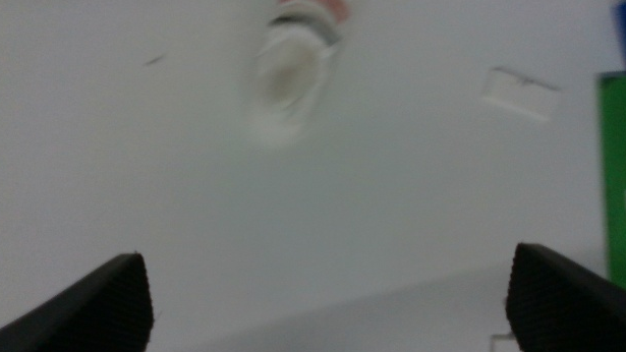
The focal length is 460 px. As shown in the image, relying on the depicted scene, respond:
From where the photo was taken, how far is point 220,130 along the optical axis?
305 mm

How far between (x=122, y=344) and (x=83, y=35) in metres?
0.258

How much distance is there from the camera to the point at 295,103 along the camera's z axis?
0.934ft

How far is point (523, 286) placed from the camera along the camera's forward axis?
112mm

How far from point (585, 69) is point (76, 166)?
0.352 m

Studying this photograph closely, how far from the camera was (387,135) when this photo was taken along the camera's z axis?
1.034 feet

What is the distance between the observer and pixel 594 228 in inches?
12.71

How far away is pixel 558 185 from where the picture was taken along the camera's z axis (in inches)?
12.71

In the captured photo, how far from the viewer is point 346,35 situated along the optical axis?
1.037 ft

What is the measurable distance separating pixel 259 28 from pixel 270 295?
7.03 inches

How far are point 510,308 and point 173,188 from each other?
9.10 inches

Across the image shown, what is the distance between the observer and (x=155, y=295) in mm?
296

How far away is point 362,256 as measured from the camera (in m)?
0.310

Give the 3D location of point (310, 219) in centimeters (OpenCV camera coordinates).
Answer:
(-0.1, 2.9, 30.8)

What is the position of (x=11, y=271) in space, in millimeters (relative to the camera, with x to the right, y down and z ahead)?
(-191, 60, 289)

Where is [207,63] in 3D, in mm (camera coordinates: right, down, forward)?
(-71, -75, 306)

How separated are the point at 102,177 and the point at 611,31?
36.4 centimetres

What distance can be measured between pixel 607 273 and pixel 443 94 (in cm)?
16.8
